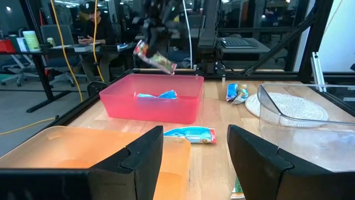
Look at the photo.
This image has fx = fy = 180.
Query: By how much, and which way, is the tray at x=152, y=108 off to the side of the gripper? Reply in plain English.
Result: Roughly 76 mm left for the tray at x=152, y=108.
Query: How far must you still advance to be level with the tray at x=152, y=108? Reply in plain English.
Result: Approximately 314 mm.
